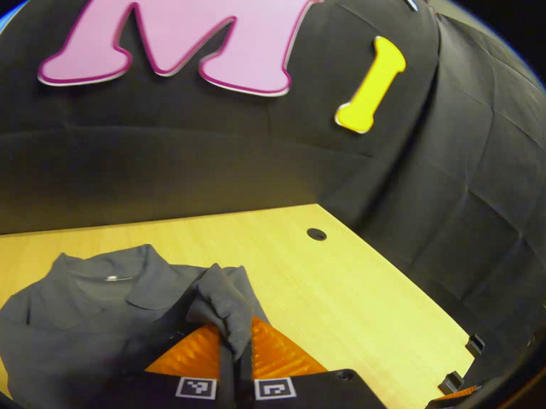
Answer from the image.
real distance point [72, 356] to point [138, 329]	11.7 centimetres
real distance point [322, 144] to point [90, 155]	43.6 centimetres
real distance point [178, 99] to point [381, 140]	53.3 centimetres
